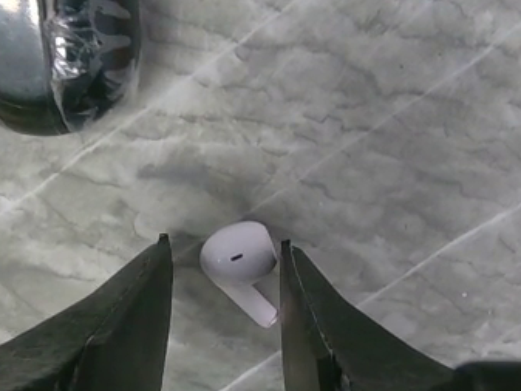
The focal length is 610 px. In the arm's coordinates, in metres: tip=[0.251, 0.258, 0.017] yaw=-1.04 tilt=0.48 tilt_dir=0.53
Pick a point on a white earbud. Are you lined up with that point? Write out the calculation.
White earbud: pixel (238, 257)
Where the gripper would land: (223, 256)
Offset right in the picture ≈ 0.004 m
Offset up in the picture ≈ 0.000 m
Picture right, in the arm's axes = (cos(yaw), sin(yaw)) = (cos(-1.04), sin(-1.04)) = (0.506, -0.862)
Picture up, in the arm's axes = (-sin(yaw), cos(yaw)) = (0.862, 0.506)
Move = offset right * picture right + offset up * picture up = 0.004 * (0.506, -0.862) + 0.000 * (0.862, 0.506) = (0.002, -0.003) m
Goal = tip + move = (0.251, 0.258) + (0.002, -0.003) = (0.253, 0.255) m
Length of the move = sqrt(0.002^2 + (-0.003)^2) = 0.004 m
Lined up (within 0.02 m)? 0.004 < 0.02, so yes
